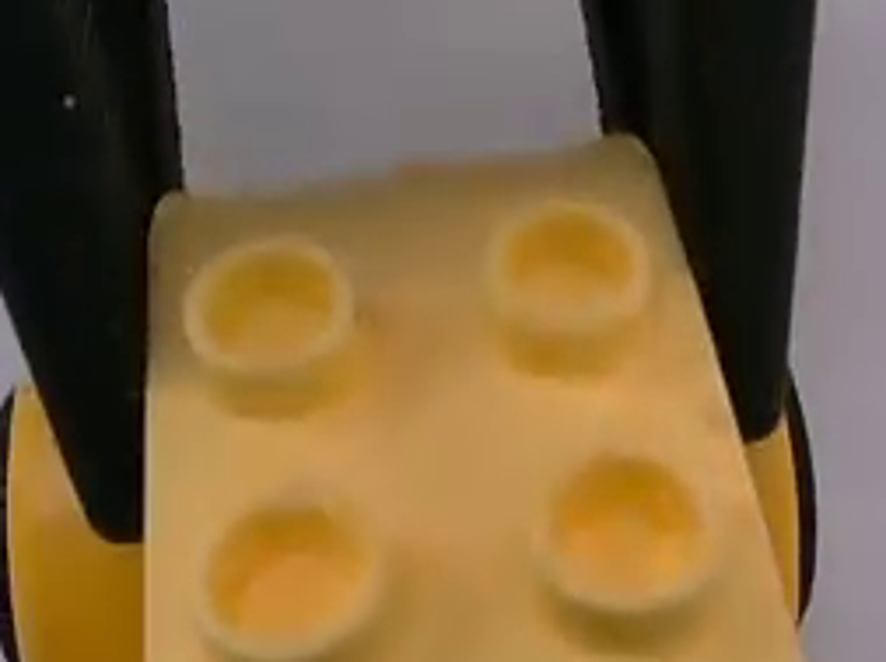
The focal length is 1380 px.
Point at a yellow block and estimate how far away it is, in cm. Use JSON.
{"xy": [467, 586], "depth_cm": 7.2}
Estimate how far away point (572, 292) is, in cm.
8.1
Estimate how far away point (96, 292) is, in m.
0.080
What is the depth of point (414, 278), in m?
0.082
